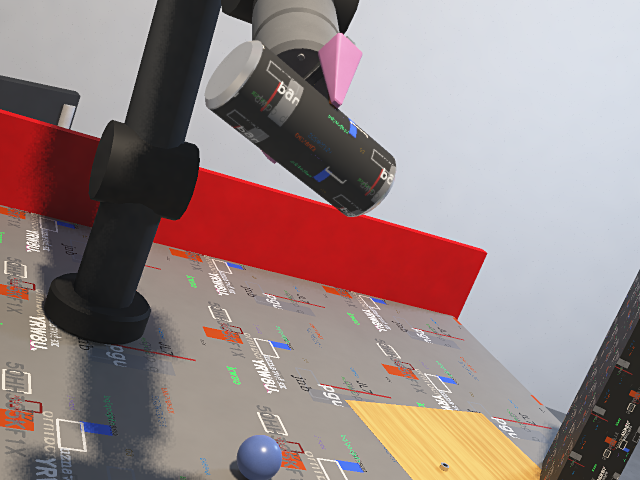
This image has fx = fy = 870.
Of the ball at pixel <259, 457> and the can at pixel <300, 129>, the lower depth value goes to the can.
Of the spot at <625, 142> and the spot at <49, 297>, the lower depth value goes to the spot at <49, 297>.
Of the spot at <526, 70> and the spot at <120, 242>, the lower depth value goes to the spot at <120, 242>.
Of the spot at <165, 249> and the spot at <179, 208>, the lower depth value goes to the spot at <179, 208>.
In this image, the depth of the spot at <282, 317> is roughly 1247 mm.
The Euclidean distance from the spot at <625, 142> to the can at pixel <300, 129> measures 3156 mm.
